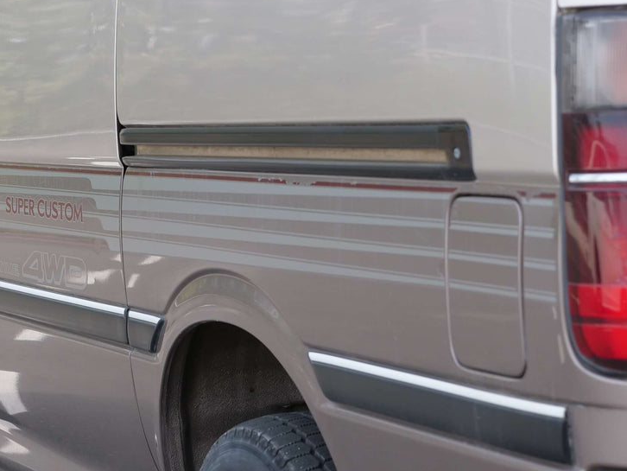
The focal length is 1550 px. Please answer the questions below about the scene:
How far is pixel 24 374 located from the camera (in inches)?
142

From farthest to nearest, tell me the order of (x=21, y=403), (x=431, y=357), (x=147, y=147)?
(x=21, y=403) → (x=147, y=147) → (x=431, y=357)

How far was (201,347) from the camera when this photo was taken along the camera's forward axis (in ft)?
9.56

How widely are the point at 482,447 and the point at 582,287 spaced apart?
29 centimetres

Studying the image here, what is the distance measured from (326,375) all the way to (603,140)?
69 centimetres

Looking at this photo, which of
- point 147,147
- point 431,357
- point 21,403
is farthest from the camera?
point 21,403

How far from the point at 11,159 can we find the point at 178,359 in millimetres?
847

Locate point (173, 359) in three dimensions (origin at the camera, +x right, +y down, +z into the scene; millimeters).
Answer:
(-263, 233, 2898)

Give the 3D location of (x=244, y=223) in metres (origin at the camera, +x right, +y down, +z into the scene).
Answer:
(-0.11, -0.02, 2.56)

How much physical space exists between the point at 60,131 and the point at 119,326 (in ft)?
1.53

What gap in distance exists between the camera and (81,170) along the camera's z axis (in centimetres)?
317

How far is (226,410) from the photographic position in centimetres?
299

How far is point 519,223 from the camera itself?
194 cm

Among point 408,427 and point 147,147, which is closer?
point 408,427

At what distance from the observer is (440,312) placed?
2085 mm

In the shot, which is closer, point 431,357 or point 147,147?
point 431,357

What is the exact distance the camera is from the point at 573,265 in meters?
1.88

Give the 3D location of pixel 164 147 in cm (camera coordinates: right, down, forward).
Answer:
(-27, -16, 283)

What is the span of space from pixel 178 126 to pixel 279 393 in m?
0.55

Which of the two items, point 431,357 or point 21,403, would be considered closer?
point 431,357

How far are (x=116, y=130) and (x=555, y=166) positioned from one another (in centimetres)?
131

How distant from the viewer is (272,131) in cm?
246

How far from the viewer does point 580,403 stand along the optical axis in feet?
6.16
